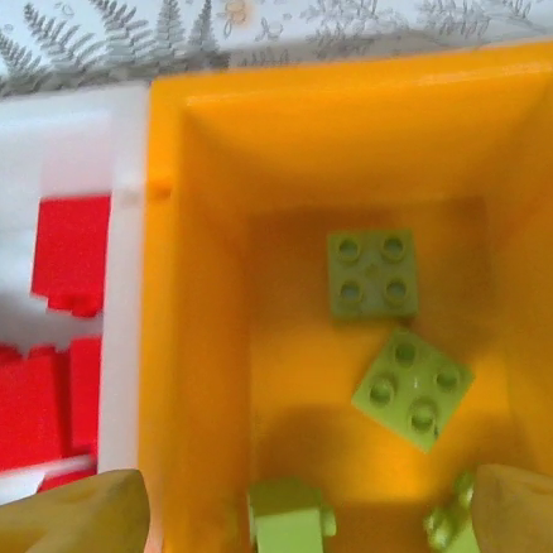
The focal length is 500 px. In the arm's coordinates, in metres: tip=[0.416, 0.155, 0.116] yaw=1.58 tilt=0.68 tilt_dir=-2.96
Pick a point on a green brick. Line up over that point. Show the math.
Green brick: pixel (293, 546)
Spot straight below the gripper: (342, 455)
Error right in the picture ≈ -0.013 m
Error up in the picture ≈ -0.023 m
Picture right, in the arm's axes = (cos(yaw), sin(yaw)) = (cos(1.58), sin(1.58)) = (-0.009, 1.000)
Picture up, in the arm's axes = (-sin(yaw), cos(yaw)) = (-1.000, -0.009)
Move = error right × picture right + error up × picture up = -0.013 × (-0.009, 1.000) + (-0.023) × (-1.000, -0.009) = (0.023, -0.013) m
Goal = tip + move = (0.416, 0.155) + (0.023, -0.013) = (0.439, 0.142) m
Length of the move = √(0.023² + (-0.013)²) = 0.026 m
Lined up to begin with (within 0.02 m)? 0.026 ≥ 0.02, so no
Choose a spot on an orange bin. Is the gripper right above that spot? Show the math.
Orange bin: pixel (212, 316)
Spot straight below the gripper: (342, 455)
Error right in the picture ≈ -0.036 m
Error up in the picture ≈ 0.044 m
Picture right, in the arm's axes = (cos(yaw), sin(yaw)) = (cos(1.58), sin(1.58)) = (-0.009, 1.000)
Picture up, in the arm's axes = (-sin(yaw), cos(yaw)) = (-1.000, -0.009)
Move = error right × picture right + error up × picture up = -0.036 × (-0.009, 1.000) + 0.044 × (-1.000, -0.009) = (-0.044, -0.036) m
Goal = tip + move = (0.416, 0.155) + (-0.044, -0.036) = (0.372, 0.119) m
Length of the move = √((-0.044)² + (-0.036)²) = 0.057 m
Lined up (within 0.02 m)? 0.057 ≥ 0.02, so no
